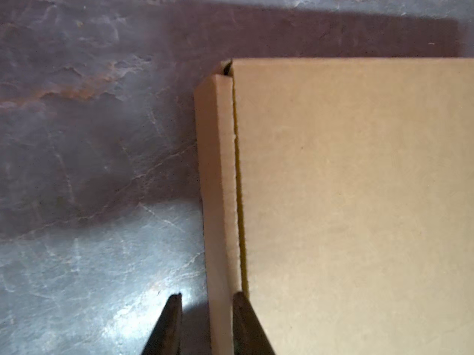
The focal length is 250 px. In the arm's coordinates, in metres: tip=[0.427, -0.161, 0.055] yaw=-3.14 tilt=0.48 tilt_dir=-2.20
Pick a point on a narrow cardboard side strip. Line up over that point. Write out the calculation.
Narrow cardboard side strip: pixel (214, 123)
Where the gripper would land: (180, 257)
Offset right in the picture ≈ 0.006 m
Offset up in the picture ≈ 0.065 m
Picture right, in the arm's axes = (cos(yaw), sin(yaw)) = (cos(-3.14), sin(-3.14)) = (-1.000, -0.002)
Picture up, in the arm's axes = (-sin(yaw), cos(yaw)) = (0.002, -1.000)
Move = offset right * picture right + offset up * picture up = 0.006 * (-1.000, -0.002) + 0.065 * (0.002, -1.000) = (-0.006, -0.065) m
Target = tip + move = (0.427, -0.161) + (-0.006, -0.065) = (0.421, -0.226) m
Length of the move = sqrt((-0.006)^2 + (-0.065)^2) = 0.065 m
Lined up to begin with (within 0.02 m)? 0.065 >= 0.02, so no
